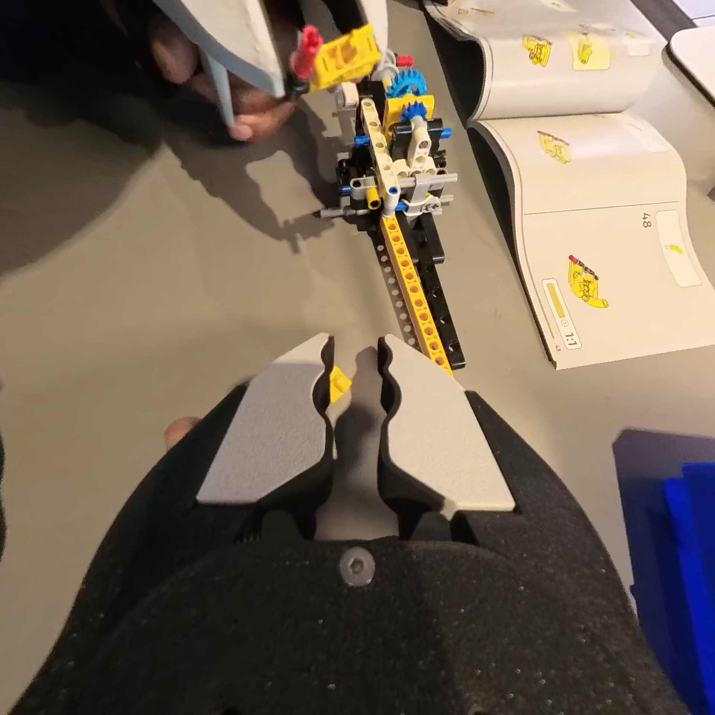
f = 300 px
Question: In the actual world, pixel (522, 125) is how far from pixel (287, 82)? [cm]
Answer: 19.2 centimetres.

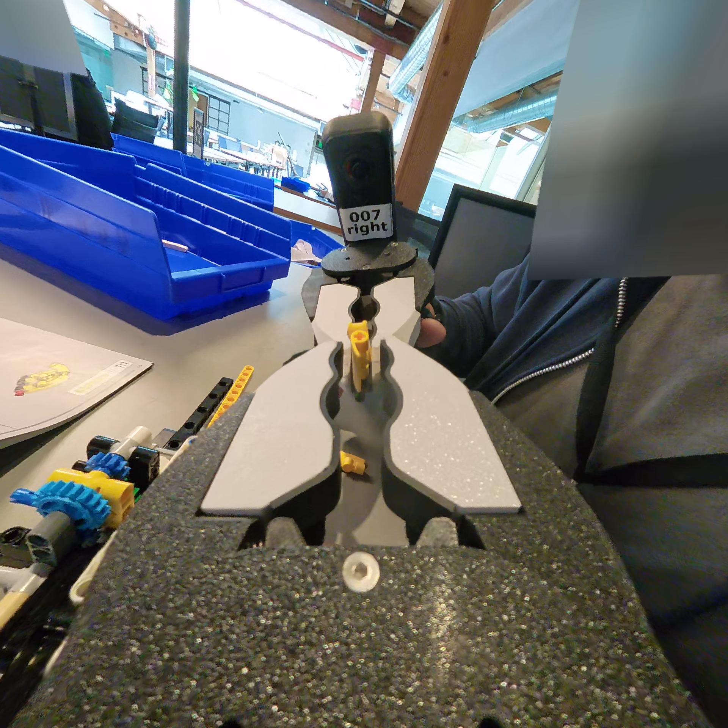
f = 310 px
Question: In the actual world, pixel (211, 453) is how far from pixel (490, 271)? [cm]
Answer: 81.1 centimetres.

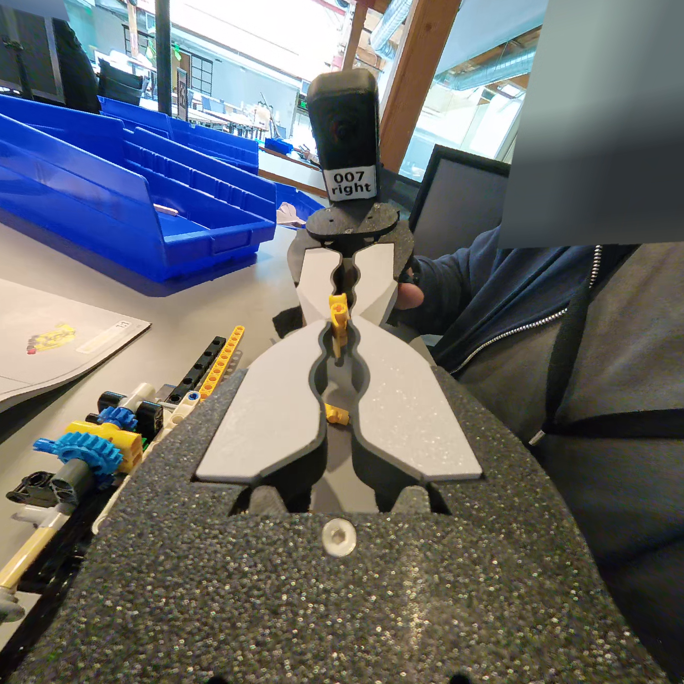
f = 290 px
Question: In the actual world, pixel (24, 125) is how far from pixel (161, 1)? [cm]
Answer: 130.6 centimetres.

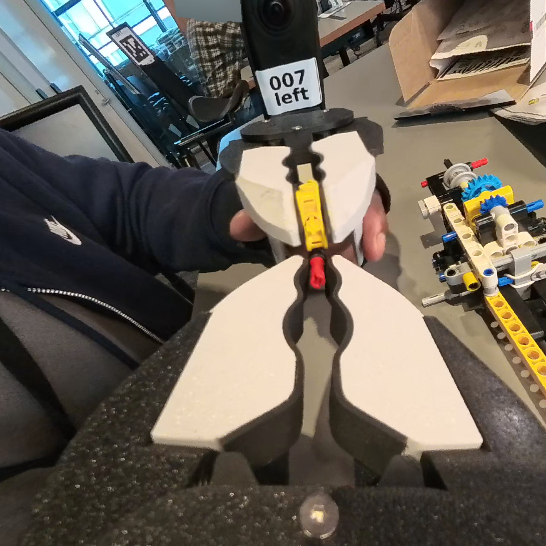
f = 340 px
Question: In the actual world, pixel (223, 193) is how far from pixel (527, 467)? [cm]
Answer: 29.2 centimetres.

